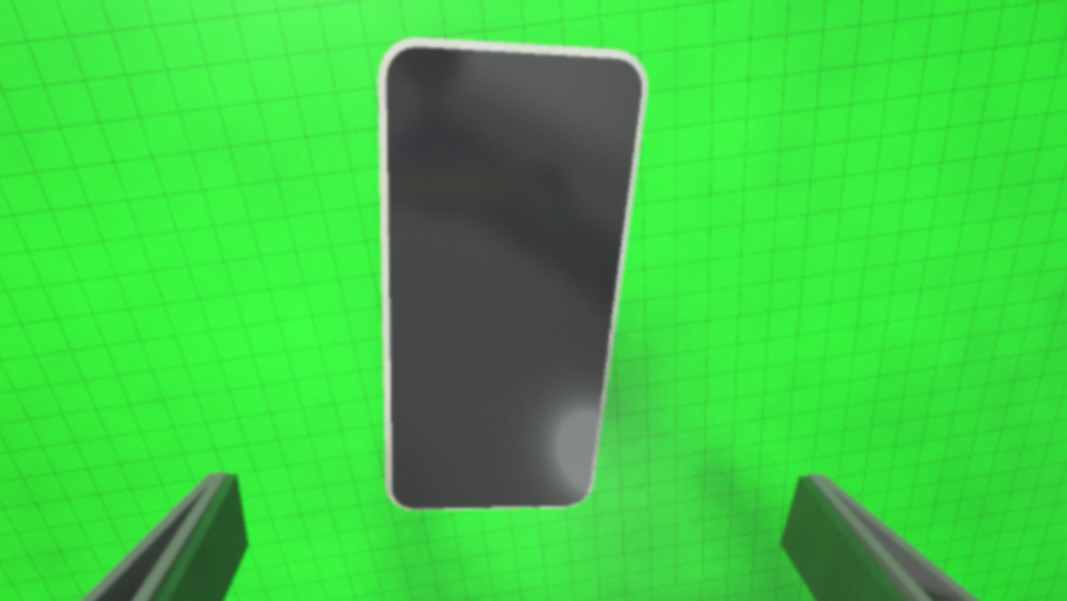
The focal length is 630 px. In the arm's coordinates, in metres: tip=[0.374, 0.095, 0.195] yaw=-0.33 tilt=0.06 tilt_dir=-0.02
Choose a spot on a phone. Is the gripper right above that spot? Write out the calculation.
Phone: pixel (501, 266)
Spot straight below the gripper: (481, 304)
Error right in the picture: about 0.005 m
Error up in the picture: about 0.012 m
Picture right, in the arm's axes = (cos(yaw), sin(yaw)) = (cos(-0.33), sin(-0.33)) = (0.946, -0.324)
Picture up, in the arm's axes = (-sin(yaw), cos(yaw)) = (0.324, 0.946)
Move = error right * picture right + error up * picture up = 0.005 * (0.946, -0.324) + 0.012 * (0.324, 0.946) = (0.009, 0.010) m
Target = tip + move = (0.374, 0.095) + (0.009, 0.010) = (0.383, 0.105) m
Length of the move = sqrt(0.009^2 + 0.010^2) = 0.013 m
Lined up (within 0.02 m)? 0.013 < 0.02, so yes
